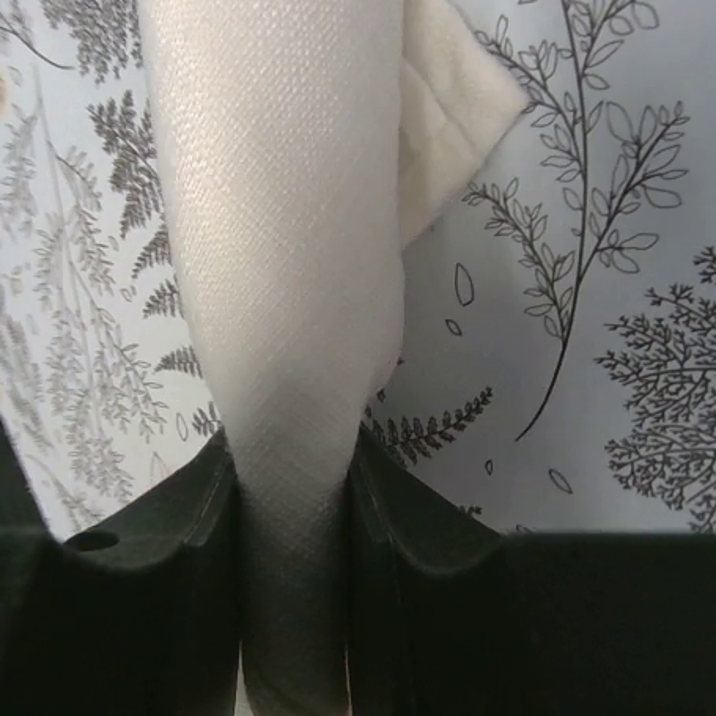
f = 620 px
### By how much, and which way, is the cloth at (279,197) off to the side of the gripper? [m] Leave out the unit. Count left as positive.
0.002

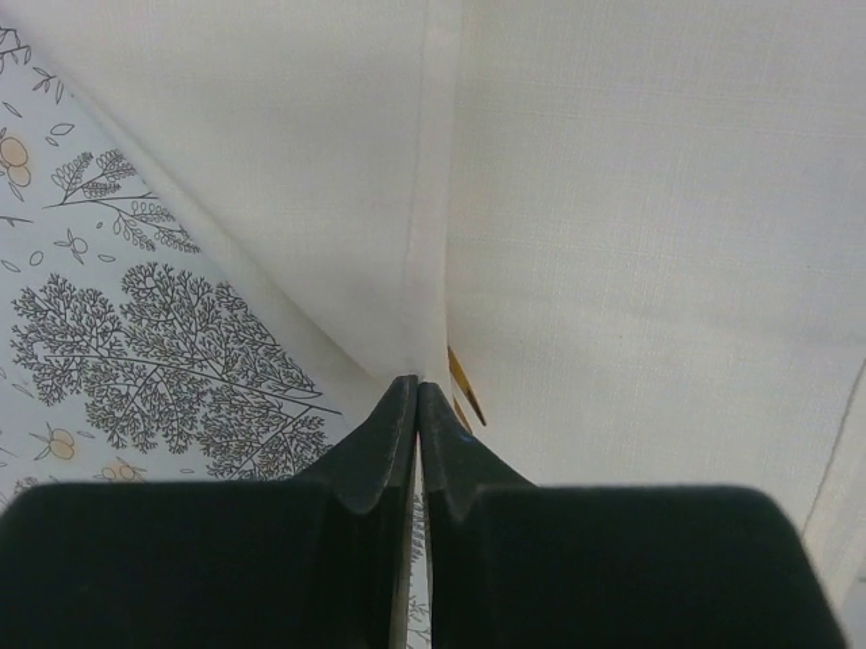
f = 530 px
### By how much, and which way, is the utensils at (459,369) off to the side of the gripper? [m] Leave out the unit. Use signs: + is left.
-0.014

